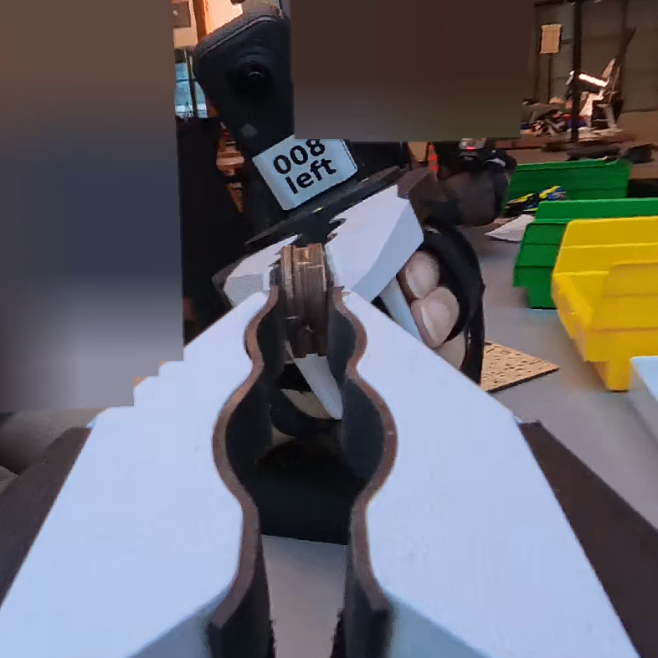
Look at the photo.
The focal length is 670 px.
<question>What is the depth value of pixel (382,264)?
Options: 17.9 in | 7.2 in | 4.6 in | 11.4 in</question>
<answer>7.2 in</answer>
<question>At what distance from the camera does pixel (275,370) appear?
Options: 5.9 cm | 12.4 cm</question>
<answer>12.4 cm</answer>
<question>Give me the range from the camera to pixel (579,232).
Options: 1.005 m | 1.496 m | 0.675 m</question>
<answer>0.675 m</answer>
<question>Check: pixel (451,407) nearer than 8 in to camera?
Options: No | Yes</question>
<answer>Yes</answer>
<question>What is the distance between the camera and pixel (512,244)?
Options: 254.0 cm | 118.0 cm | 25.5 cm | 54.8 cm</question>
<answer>118.0 cm</answer>
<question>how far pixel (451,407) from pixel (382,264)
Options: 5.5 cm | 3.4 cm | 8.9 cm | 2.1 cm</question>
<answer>8.9 cm</answer>
